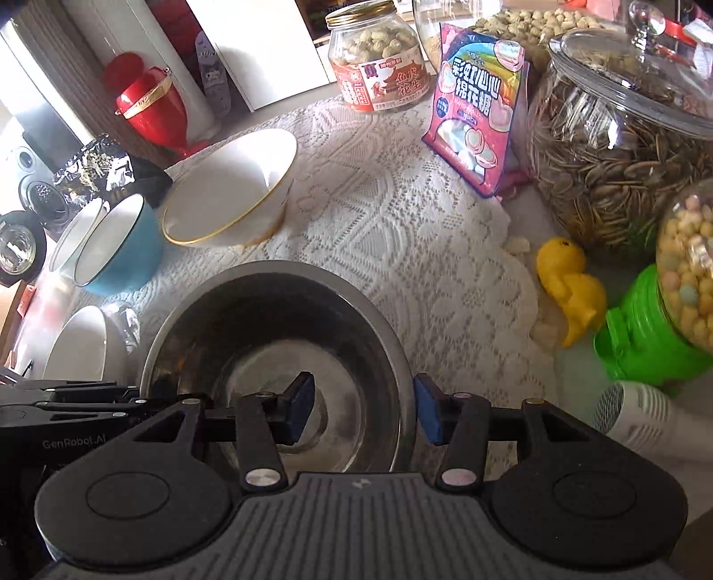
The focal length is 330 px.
Let me know the depth of the dark foil bag at (107, 170). [m]
Answer: roughly 0.385m
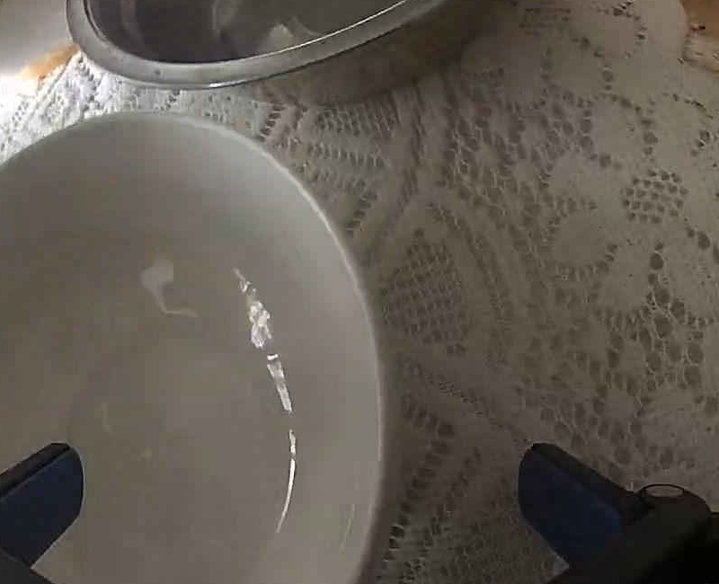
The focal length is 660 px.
Let me know the depth of the plain white bowl at (127, 368). [m]
Answer: roughly 0.192m
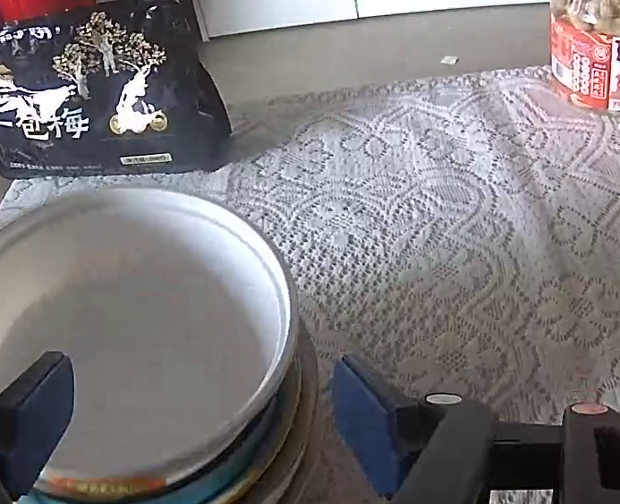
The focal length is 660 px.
Let me know the depth of the white bowl at (137, 312). [m]
Answer: roughly 0.299m
